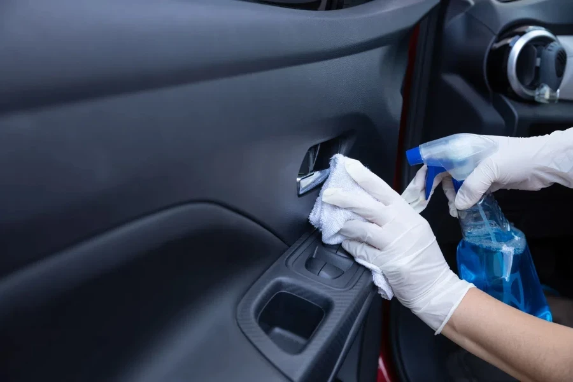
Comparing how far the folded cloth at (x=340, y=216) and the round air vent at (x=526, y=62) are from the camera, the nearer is the folded cloth.
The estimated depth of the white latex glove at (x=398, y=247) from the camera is 67.2 cm.
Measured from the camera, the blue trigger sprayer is 78.2 cm away.
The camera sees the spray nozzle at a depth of 72.7 cm.
